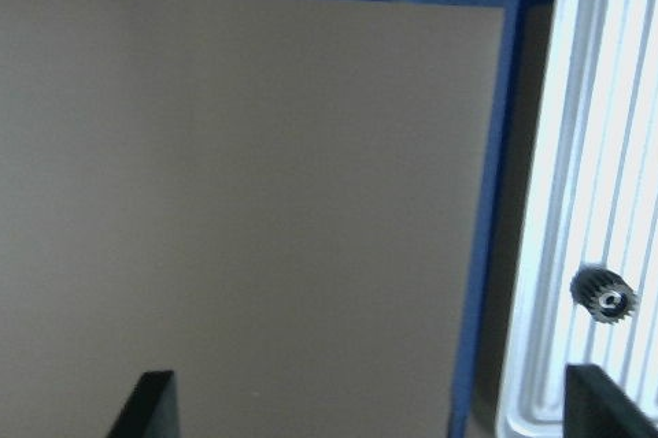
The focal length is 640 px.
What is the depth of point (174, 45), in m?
0.263
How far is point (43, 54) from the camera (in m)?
0.260
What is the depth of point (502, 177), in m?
0.288
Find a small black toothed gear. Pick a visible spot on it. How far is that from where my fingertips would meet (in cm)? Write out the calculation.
Where the fingertips would meet: pixel (366, 382), depth ≈ 16.0 cm
Small black toothed gear: pixel (598, 289), depth ≈ 29.7 cm
Forward = object depth - fingertip depth = 29.7 - 16.0 = 13.7 cm
Right of the fingertips ≈ 11.8 cm
Down from the fingertips ≈ 0.6 cm
Straight-line distance = √(forward² + right² + down²) = √(13.7² + 11.8² + 0.6²) = 18.1 cm
